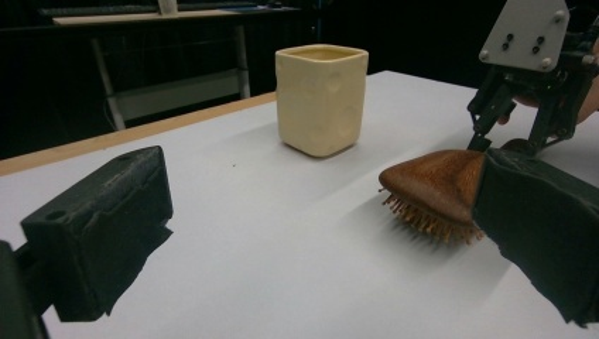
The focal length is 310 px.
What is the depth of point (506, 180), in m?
0.075
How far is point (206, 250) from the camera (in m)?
0.231
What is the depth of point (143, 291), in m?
0.199
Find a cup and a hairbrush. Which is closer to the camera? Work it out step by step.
Cup: pixel (321, 99), depth ≈ 31.0 cm
Hairbrush: pixel (433, 178), depth ≈ 23.5 cm
Depths: 23.5 < 31.0
Answer: hairbrush
